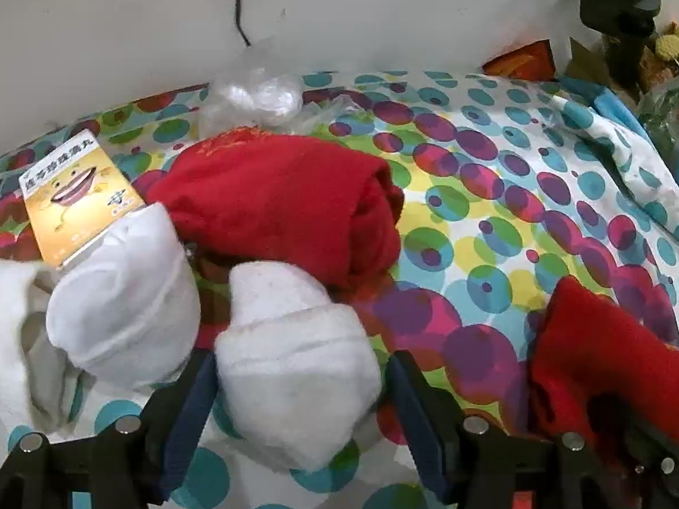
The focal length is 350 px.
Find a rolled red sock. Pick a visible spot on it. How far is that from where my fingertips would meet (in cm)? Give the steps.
Where the fingertips would meet: at (300, 351), depth ~ 13.1 cm
Rolled red sock: at (285, 209), depth ~ 10.9 cm
Forward = object depth - fingertip depth = 10.9 - 13.1 = -2.2 cm
Right of the fingertips ~ -0.5 cm
Down from the fingertips ~ -5.1 cm
Total distance = sqrt(forward**2 + right**2 + down**2) = sqrt((-2.2)**2 + (-0.5)**2 + (-5.1)**2) = 5.6 cm
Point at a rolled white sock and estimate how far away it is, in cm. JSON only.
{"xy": [296, 364], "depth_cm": 9.6}
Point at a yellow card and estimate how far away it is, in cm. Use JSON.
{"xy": [78, 204], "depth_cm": 13.3}
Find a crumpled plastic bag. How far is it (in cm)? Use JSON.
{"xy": [256, 95], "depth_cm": 17.2}
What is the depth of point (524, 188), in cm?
18.0
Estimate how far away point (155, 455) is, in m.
0.066
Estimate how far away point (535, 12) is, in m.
0.204
